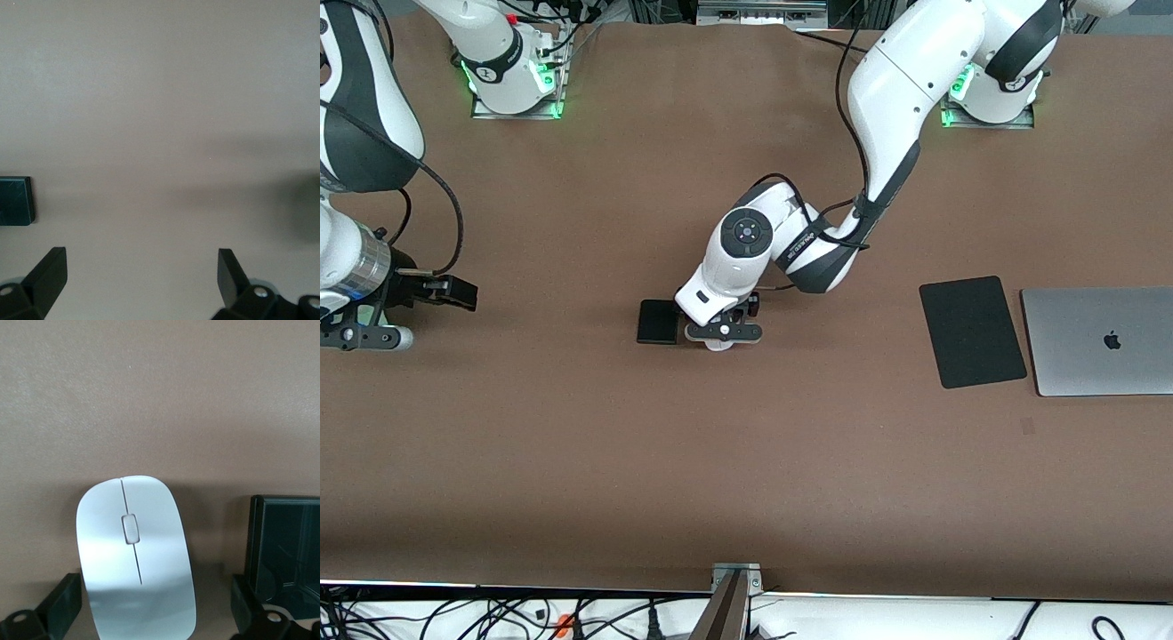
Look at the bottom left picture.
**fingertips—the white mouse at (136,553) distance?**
4 cm

